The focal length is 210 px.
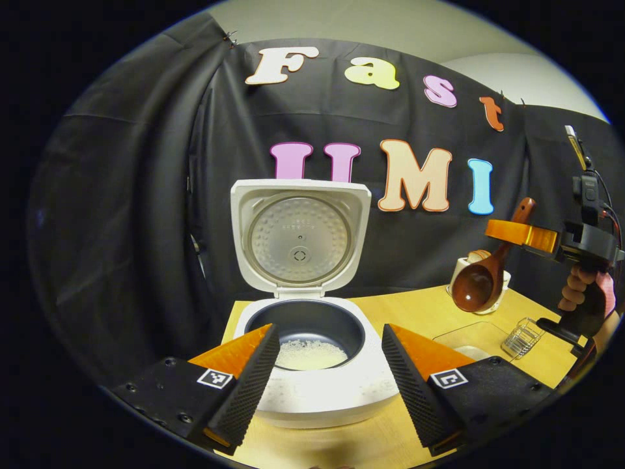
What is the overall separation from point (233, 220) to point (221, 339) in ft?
2.161

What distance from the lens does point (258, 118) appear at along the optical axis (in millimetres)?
610

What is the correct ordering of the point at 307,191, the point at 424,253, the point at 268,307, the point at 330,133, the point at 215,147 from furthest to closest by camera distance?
the point at 424,253, the point at 330,133, the point at 215,147, the point at 268,307, the point at 307,191

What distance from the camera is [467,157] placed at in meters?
0.624

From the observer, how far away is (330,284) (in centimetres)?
39.2

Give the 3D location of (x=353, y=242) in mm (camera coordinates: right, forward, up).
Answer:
(72, 361, -16)

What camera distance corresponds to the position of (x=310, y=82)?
0.567 metres

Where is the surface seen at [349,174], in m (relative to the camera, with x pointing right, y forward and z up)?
(0.119, 0.654, 0.227)

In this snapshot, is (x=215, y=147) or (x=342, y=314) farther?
(x=215, y=147)

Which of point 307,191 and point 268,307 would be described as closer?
point 307,191

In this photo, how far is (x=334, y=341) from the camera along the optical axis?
373 millimetres

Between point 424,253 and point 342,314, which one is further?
point 424,253

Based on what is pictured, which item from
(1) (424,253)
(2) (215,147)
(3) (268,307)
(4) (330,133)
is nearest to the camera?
(3) (268,307)

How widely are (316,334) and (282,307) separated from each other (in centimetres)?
11.3

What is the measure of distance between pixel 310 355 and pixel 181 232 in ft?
1.684

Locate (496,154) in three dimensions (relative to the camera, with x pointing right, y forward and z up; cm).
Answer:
(81.4, 58.8, 42.7)

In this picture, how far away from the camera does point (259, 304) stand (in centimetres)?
35.7

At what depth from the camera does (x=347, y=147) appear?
24.60 inches

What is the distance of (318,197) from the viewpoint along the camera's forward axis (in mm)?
315

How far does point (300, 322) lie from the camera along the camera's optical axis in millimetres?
393

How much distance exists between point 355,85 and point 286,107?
276mm

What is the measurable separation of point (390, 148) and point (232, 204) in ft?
1.874

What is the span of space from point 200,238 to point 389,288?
74.5 centimetres
